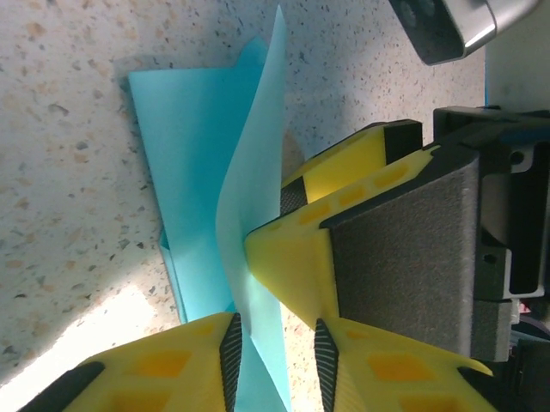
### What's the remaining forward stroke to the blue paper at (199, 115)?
approximately 2.1 inches

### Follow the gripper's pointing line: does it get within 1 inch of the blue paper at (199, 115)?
no

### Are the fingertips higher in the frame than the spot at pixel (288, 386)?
yes

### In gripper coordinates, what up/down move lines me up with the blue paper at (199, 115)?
1.9 inches up

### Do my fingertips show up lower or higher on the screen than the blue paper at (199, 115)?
lower

